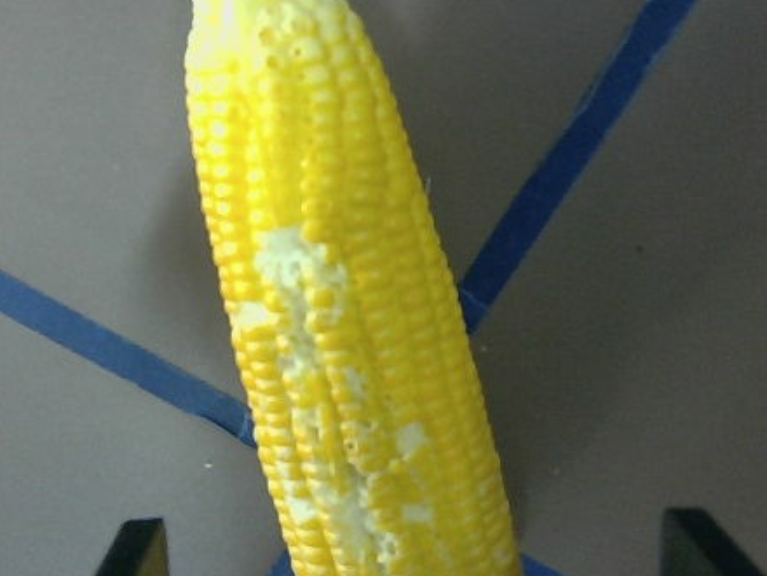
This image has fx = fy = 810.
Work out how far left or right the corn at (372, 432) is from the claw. Left: 0.3 inches.
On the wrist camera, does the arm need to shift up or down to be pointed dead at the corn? Up.
